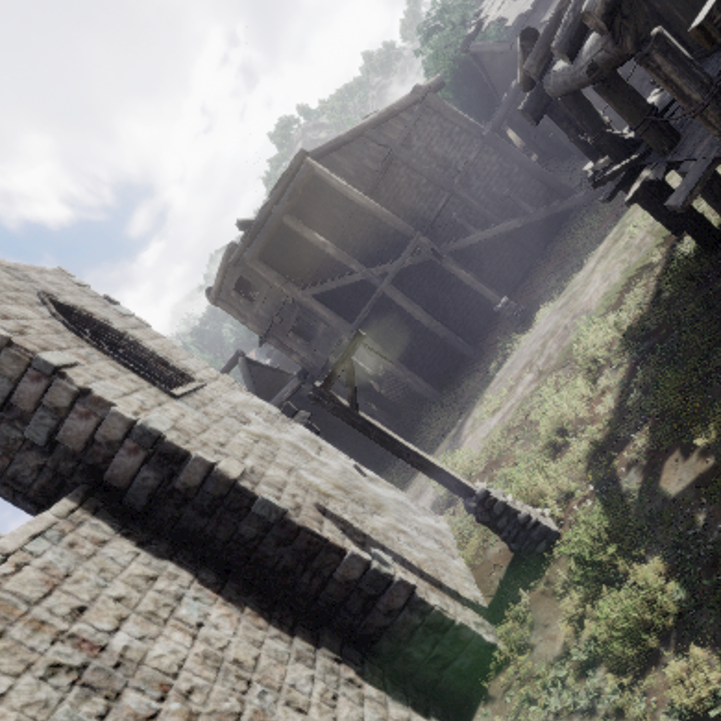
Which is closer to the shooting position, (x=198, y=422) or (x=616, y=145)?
(x=198, y=422)

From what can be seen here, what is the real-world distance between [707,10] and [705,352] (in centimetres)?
779

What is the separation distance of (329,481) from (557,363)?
7.59 metres

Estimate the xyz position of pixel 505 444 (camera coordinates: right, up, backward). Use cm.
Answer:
(382, -222, -1508)

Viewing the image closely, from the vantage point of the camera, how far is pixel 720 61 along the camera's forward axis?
10.3 meters

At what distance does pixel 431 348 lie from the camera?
88.1ft

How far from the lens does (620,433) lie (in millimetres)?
11177

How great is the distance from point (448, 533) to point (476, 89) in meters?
27.3

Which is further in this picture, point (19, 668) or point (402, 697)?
point (402, 697)

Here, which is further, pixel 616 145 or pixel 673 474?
pixel 616 145

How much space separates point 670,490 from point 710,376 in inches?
91.8

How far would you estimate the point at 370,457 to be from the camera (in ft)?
91.1

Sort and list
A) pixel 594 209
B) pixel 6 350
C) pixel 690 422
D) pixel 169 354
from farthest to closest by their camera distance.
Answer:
pixel 594 209, pixel 169 354, pixel 690 422, pixel 6 350

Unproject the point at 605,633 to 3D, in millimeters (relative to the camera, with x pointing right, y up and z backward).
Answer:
(3462, -3842, -7791)

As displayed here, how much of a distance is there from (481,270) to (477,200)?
115 inches

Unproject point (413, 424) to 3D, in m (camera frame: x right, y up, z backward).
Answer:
(2.49, -3.00, -26.95)

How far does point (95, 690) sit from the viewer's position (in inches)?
220

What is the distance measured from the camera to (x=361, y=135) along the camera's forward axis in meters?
26.1

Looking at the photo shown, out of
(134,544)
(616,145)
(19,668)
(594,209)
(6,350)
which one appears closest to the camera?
(19,668)

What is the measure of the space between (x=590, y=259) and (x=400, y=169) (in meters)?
10.1

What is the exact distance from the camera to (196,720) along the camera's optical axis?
5937mm

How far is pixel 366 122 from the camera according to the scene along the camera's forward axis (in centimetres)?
2587

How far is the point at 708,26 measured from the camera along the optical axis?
12.9 ft
